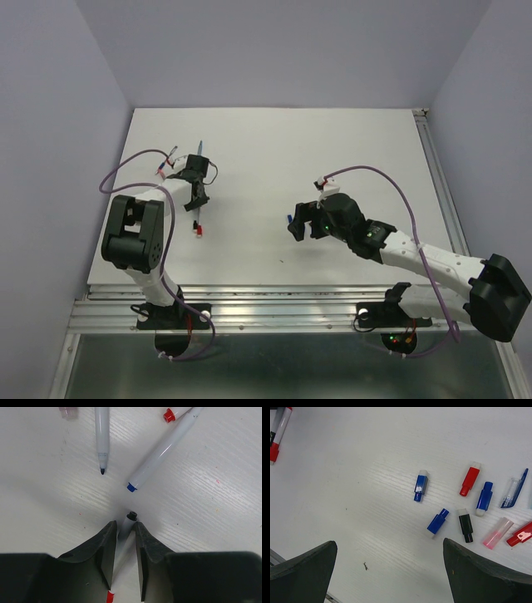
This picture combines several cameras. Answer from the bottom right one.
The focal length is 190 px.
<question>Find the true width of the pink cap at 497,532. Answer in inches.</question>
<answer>0.5 inches, roughly.</answer>
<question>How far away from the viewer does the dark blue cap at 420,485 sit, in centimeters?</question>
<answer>It's roughly 23.4 centimeters from the lens.</answer>
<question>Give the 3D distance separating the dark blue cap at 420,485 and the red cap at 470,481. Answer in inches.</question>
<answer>About 2.3 inches, straight-line.</answer>
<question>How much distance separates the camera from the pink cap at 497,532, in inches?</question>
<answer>8.1 inches, roughly.</answer>
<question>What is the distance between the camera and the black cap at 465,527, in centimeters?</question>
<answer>Its depth is about 21.3 centimeters.</answer>
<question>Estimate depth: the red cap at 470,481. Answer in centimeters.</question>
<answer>The camera is 21.3 centimeters from the red cap at 470,481.</answer>
